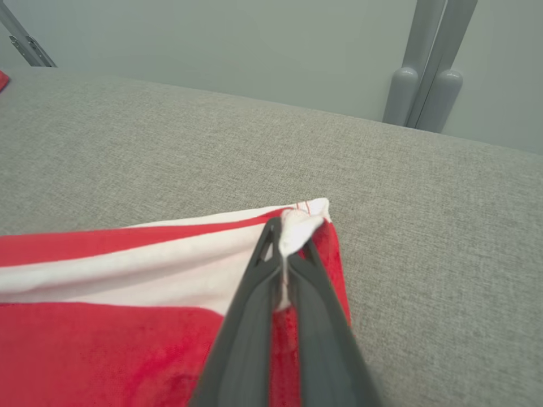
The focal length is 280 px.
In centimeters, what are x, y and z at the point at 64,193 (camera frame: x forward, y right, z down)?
(18.7, -14.0, -0.7)

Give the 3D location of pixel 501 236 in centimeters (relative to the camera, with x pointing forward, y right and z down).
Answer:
(13.6, 11.6, 1.7)

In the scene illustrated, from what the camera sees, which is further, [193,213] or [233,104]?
[233,104]

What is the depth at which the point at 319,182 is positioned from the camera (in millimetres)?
168

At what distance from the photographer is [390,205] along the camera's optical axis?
153 mm

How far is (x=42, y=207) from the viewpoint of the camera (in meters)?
0.183

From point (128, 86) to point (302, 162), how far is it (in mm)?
199

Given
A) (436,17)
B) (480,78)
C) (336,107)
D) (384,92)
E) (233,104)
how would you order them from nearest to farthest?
(233,104), (436,17), (480,78), (384,92), (336,107)

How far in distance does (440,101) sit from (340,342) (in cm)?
46.5

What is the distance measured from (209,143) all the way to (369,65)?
336 mm

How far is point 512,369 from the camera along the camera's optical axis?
4.15 inches

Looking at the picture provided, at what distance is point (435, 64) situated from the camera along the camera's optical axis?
0.380m

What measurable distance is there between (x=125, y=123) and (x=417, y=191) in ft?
0.728

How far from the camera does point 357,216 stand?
151 mm

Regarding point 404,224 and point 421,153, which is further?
point 421,153

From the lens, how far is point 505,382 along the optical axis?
0.339 ft

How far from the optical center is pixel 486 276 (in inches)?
4.98

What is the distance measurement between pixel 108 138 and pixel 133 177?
2.24 inches

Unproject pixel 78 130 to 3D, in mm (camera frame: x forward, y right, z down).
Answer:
(229, -160, -60)

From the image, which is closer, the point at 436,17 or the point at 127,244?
the point at 127,244

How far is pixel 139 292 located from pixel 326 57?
1.432 feet

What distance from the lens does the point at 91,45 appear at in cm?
62.6

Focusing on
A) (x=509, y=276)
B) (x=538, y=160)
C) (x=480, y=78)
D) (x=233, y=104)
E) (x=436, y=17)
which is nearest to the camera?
(x=509, y=276)
